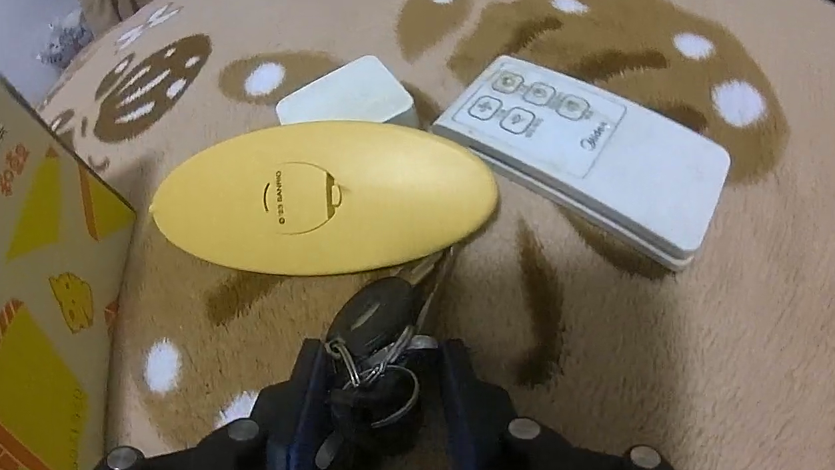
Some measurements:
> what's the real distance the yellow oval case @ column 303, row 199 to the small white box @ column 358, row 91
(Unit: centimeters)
5.2 centimeters.
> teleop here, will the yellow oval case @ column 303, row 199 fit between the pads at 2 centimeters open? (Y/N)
N.
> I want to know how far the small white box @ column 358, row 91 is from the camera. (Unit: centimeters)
15.8 centimeters.
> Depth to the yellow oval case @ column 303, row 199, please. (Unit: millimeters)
142 millimeters.
